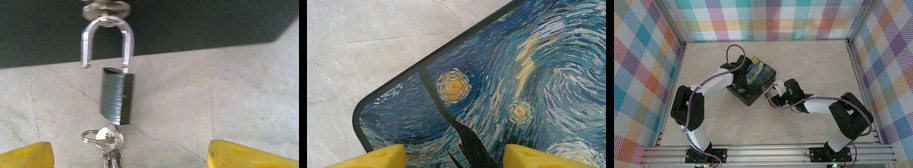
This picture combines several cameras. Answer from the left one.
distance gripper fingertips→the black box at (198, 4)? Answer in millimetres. 82 mm
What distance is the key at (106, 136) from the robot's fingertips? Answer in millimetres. 48 mm
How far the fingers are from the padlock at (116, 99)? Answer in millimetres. 32 mm
